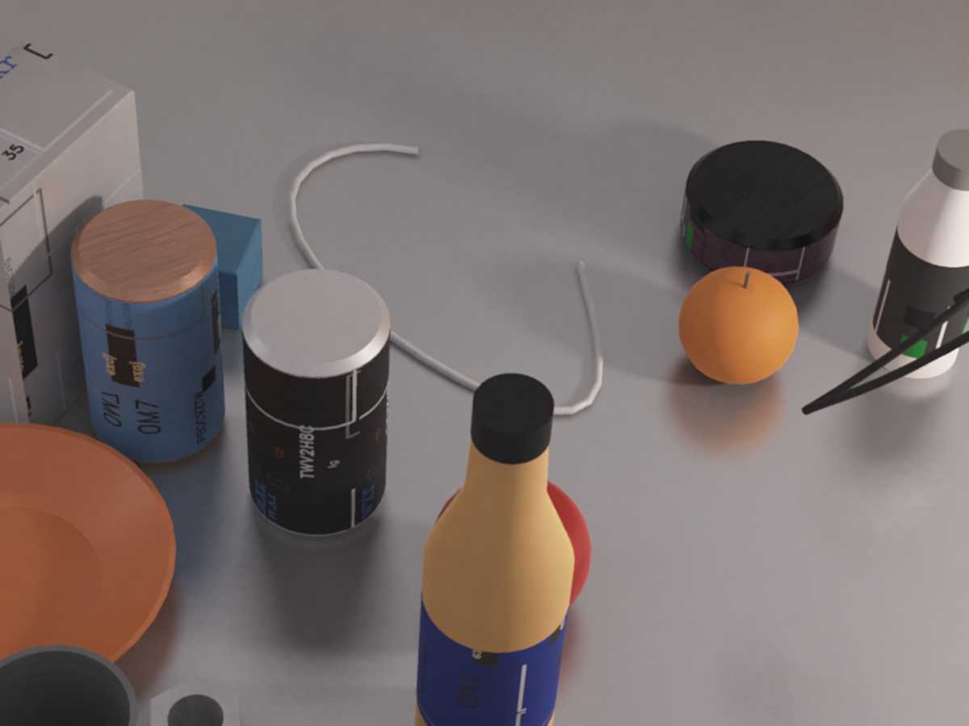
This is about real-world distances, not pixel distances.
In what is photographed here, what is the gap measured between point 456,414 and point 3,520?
22.8 cm

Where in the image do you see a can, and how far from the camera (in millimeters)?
(150, 329), 995 millimeters

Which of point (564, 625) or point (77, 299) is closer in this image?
point (564, 625)

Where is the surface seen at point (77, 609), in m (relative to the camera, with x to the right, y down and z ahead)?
(-0.186, 0.113, 1.006)

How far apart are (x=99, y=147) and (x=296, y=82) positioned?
0.883ft

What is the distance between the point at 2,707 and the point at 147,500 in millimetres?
173

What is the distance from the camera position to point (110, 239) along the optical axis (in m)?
1.001

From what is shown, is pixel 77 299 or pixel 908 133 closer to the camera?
pixel 77 299

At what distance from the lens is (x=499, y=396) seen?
804 mm

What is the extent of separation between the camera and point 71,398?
1.091 m

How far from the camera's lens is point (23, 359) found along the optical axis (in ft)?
3.387

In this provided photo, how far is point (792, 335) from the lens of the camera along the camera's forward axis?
1.100 m

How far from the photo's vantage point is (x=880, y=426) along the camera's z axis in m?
1.111

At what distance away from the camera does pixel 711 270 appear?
118.0 cm

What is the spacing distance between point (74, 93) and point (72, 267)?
0.083 m

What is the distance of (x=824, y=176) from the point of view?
1183 mm

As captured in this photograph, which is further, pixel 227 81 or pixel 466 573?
pixel 227 81

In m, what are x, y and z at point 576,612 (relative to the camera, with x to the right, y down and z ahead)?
(0.043, 0.117, 1.024)
